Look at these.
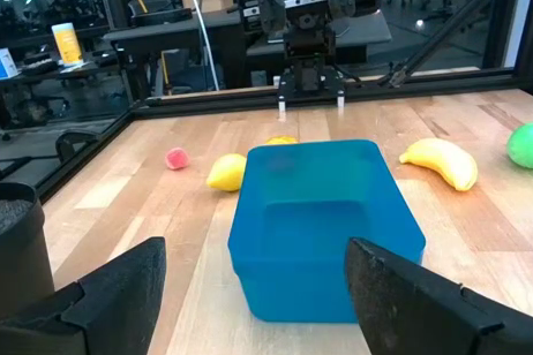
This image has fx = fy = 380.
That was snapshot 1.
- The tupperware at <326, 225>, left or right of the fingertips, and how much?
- 0.091 m right, approximately.
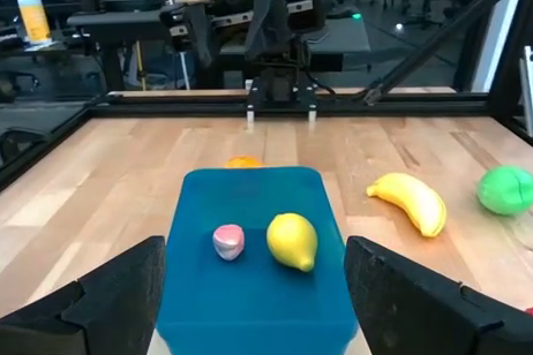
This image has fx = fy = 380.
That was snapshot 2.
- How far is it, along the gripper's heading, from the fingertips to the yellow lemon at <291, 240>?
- The yellow lemon at <291, 240>: 0.183 m.
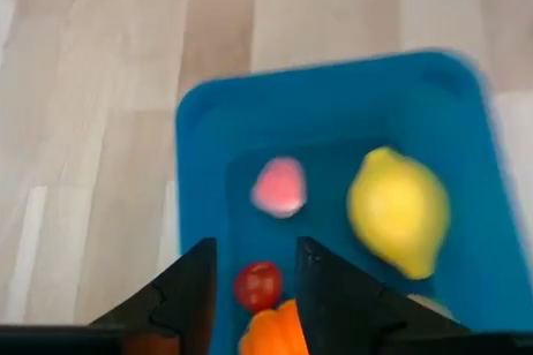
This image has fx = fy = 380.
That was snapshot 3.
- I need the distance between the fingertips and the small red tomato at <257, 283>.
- I estimate 0.081 m.
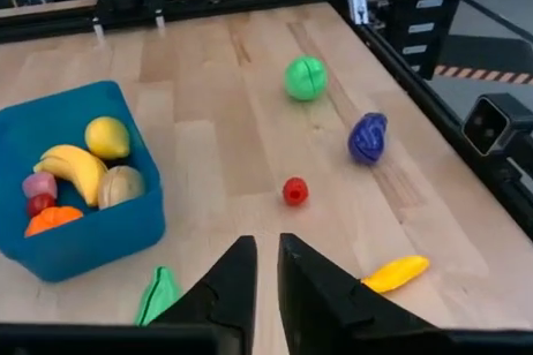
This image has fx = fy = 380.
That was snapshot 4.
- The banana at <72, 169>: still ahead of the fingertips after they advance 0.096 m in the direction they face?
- yep
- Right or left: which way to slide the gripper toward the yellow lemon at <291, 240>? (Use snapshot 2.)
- Going by the photo, right.
